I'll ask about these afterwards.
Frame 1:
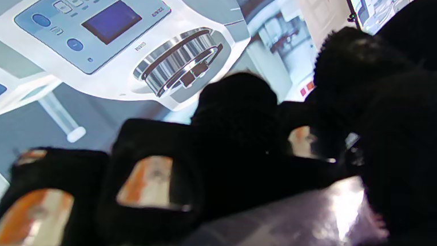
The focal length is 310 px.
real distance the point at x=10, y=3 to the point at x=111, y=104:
252 millimeters
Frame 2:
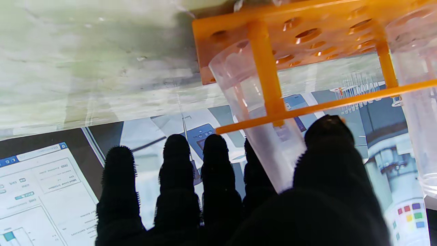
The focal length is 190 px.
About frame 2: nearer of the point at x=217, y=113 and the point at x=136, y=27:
the point at x=136, y=27
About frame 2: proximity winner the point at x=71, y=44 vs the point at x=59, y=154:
the point at x=71, y=44
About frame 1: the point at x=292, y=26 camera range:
1303 millimeters
